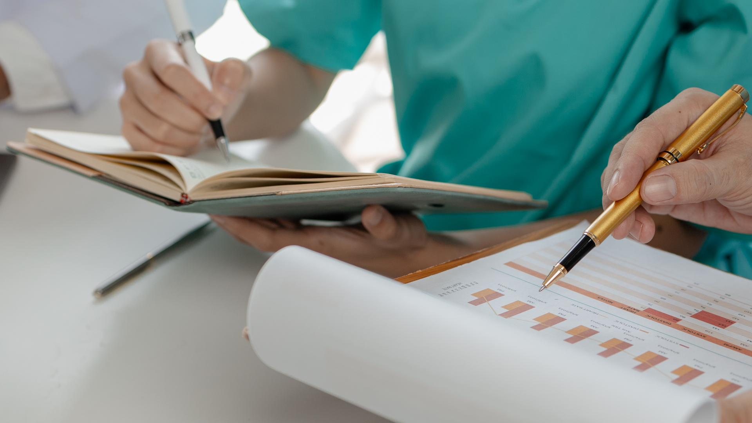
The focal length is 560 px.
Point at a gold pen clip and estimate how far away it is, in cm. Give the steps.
Pixel: (726, 130)
Endpoints: (698, 153), (746, 109)
Size in pixels = √((746 - 698)² + (153 - 109)²) = 65 px
True size ≈ 3.0 cm
Depth = focal length × true size / size in pixels = 560 × 3.0 / 65 = 25.8 cm
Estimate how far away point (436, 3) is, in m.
0.408
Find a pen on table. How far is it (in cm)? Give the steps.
Pixel: (152, 258)
Endpoints: (93, 294), (210, 222)
Size in pixels = √((210 - 93)² + (294 - 222)²) = 137 px
True size ≈ 8.0 cm
Depth = focal length × true size / size in pixels = 560 × 8.0 / 137 = 32.7 cm
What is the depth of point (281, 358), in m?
0.195
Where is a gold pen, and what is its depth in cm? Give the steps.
Pixel: (663, 159)
Endpoints: (540, 289), (746, 90)
Size in pixels = √((746 - 540)² + (289 - 90)²) = 286 px
True size ≈ 12.8 cm
Depth = focal length × true size / size in pixels = 560 × 12.8 / 286 = 25.1 cm
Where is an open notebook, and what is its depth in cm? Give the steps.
Pixel: (253, 181)
Endpoints: (8, 147), (538, 207)
Size in pixels = √((538 - 8)² + (207 - 147)²) = 533 px
True size ≈ 26.4 cm
Depth = focal length × true size / size in pixels = 560 × 26.4 / 533 = 27.7 cm
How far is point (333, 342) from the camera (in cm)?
18.3
